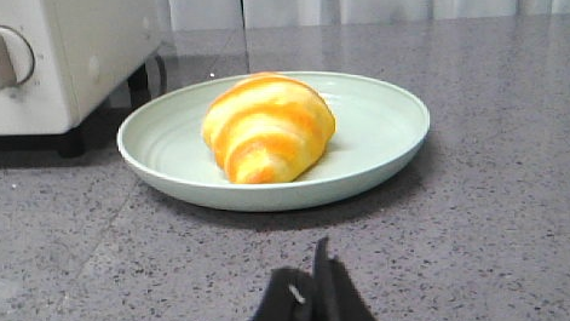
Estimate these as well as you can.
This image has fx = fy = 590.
<question>For the bread and the plate, which is farther from the camera?
A: the plate B: the bread</question>
<answer>A</answer>
<question>The bread: how wide?
A: 0.075 meters B: 0.044 meters C: 0.127 meters D: 0.026 meters</question>
<answer>A</answer>
